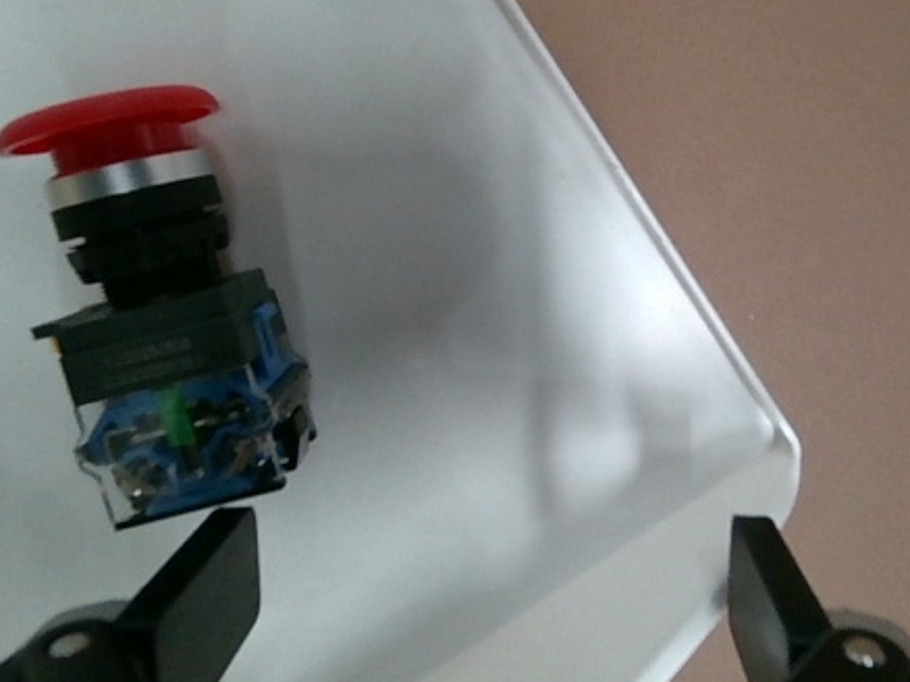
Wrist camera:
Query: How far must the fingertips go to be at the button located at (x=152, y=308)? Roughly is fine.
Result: The button located at (x=152, y=308) is located 8 centimetres from the end effector's fingertips.
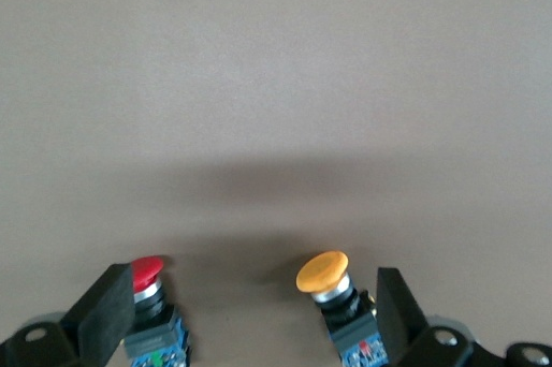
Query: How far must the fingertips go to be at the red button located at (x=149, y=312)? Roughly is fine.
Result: The red button located at (x=149, y=312) is located 14 centimetres from the end effector's fingertips.
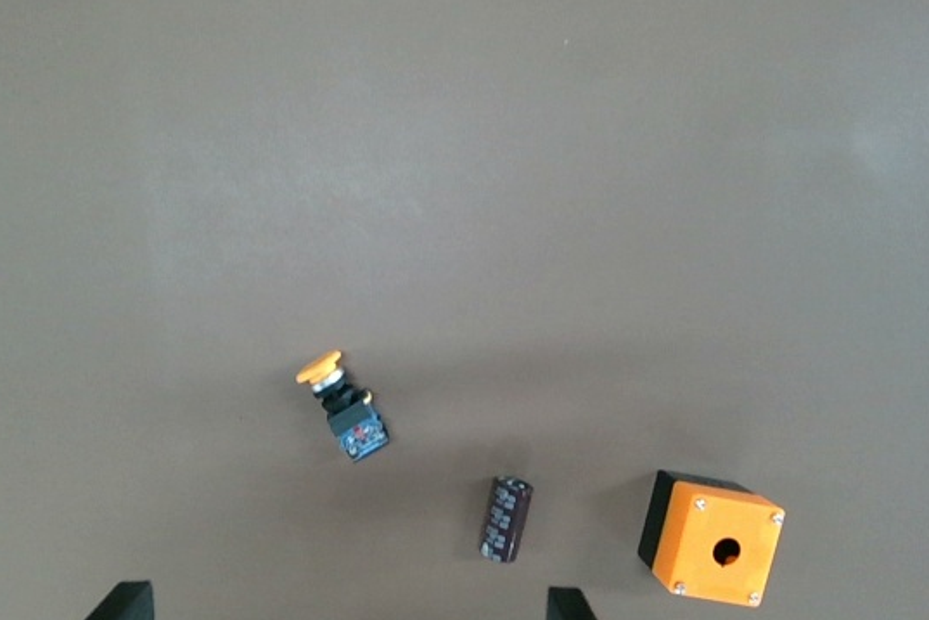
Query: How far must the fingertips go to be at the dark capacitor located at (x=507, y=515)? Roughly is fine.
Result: The dark capacitor located at (x=507, y=515) is located 37 centimetres from the end effector's fingertips.
